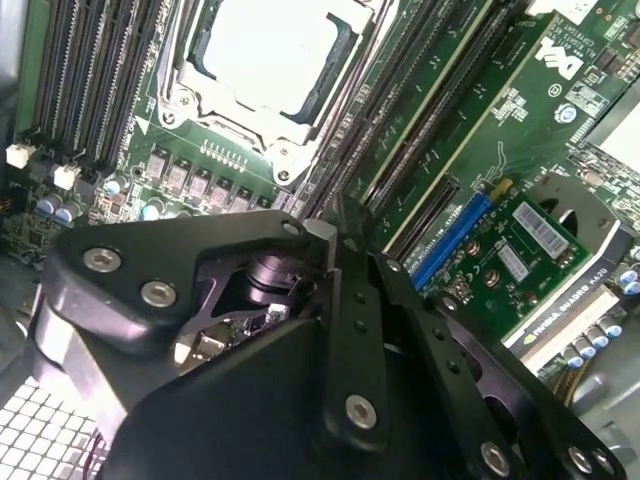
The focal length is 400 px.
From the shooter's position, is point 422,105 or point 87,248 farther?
point 422,105

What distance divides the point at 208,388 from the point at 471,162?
15.5 cm

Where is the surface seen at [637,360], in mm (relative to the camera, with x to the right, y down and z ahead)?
(170, 66, 209)

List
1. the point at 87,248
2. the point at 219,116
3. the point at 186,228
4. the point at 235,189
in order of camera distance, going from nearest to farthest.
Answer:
the point at 87,248, the point at 186,228, the point at 219,116, the point at 235,189

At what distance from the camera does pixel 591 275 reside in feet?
0.41

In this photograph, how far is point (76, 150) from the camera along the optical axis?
0.581 feet

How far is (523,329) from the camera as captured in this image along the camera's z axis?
0.14 m

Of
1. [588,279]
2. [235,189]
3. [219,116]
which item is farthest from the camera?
[235,189]

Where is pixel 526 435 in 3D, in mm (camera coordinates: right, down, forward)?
(48, 46, 91)

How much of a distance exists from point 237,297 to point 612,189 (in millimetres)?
179

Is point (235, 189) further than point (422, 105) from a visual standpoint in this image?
Yes

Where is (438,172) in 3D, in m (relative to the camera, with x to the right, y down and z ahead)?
(0.048, -0.026, 0.157)

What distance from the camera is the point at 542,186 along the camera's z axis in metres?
0.15

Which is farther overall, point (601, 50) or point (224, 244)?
point (601, 50)

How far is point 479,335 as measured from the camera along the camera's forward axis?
0.11 m

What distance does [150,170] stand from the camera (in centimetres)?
18.5

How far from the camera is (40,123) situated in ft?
0.57

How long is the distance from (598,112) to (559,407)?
0.13 meters

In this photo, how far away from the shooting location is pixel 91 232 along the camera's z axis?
78mm

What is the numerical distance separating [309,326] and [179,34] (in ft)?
0.42

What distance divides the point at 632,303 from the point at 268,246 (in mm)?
204

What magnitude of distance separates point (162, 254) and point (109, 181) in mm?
120

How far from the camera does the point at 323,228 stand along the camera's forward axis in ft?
0.46
